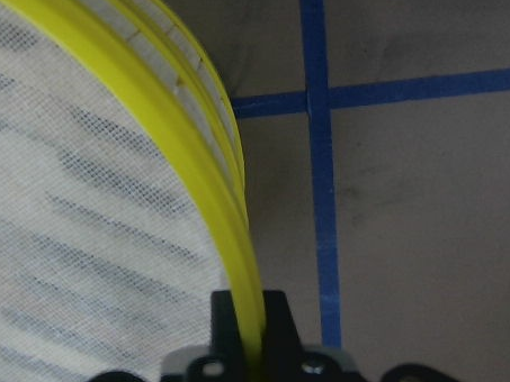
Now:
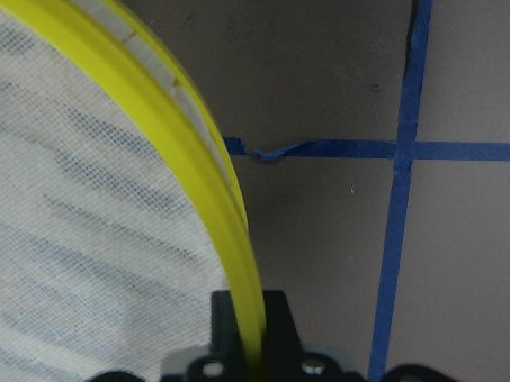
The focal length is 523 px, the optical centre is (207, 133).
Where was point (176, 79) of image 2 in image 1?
moved
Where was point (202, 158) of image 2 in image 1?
moved
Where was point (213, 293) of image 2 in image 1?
moved
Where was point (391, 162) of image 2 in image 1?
out of view
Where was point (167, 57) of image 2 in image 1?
moved
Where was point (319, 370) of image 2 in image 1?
on the gripper
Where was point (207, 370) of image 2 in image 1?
on the gripper
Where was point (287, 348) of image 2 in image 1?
on the gripper
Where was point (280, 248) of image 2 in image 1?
out of view
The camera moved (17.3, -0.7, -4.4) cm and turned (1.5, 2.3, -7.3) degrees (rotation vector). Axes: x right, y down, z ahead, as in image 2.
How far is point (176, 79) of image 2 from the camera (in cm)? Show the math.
In image 1: it moved, so can't triangulate
Estimated depth ~ 12.9 cm
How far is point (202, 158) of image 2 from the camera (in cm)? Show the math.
In image 1: it moved, so can't triangulate
Estimated depth ~ 11.6 cm
